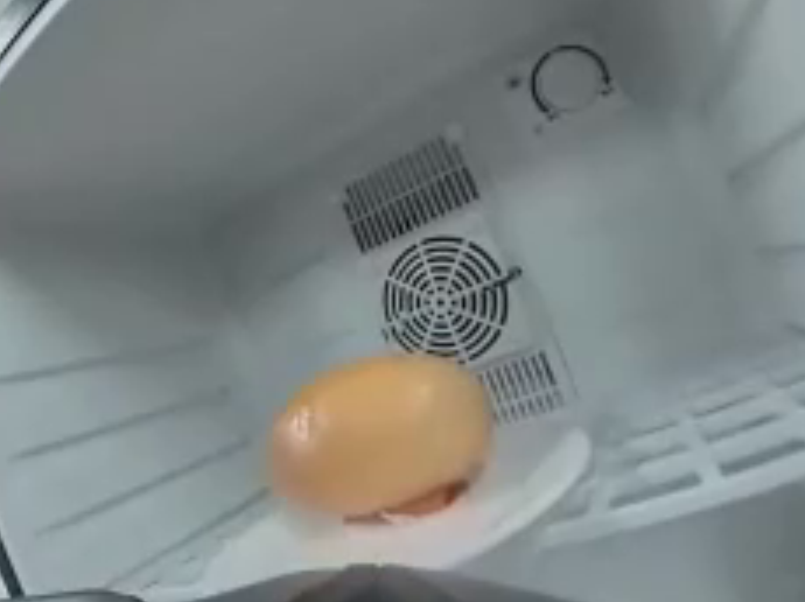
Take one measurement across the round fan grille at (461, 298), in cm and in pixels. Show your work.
Physical size ≈ 7.5 cm
Edges: (388, 284), (505, 307)
Size in pixels = √((505 - 388)² + (307 - 284)²) = 119 px
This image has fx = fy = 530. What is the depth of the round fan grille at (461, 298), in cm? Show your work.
Distance = focal length · physical size / size in pixels = 530 · 7.5 / 119 = 33.4 cm
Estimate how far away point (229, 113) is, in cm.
27.6
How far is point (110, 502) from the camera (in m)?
0.264
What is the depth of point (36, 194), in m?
0.268
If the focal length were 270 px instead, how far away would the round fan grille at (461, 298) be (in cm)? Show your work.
Distance = focal length · physical size / size in pixels = 270 · 7.5 / 119 = 17.0 cm
